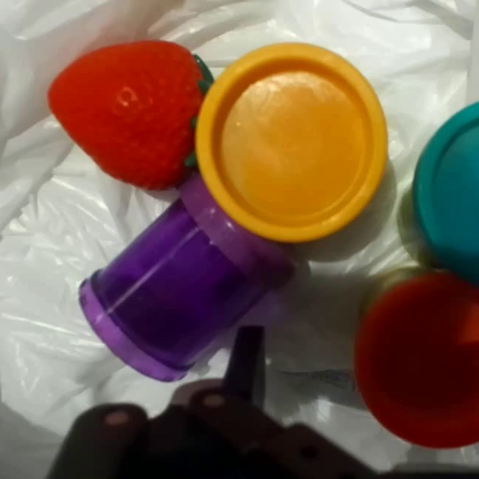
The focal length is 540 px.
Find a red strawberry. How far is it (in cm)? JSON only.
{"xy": [127, 91], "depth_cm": 15.8}
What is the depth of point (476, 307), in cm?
15.7
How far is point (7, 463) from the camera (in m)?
0.212
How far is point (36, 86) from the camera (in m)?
0.170
